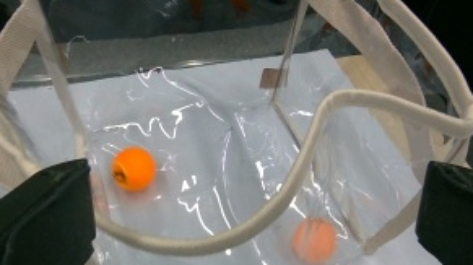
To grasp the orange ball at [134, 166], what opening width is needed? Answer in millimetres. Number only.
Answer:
39
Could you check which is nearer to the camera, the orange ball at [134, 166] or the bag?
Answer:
orange ball
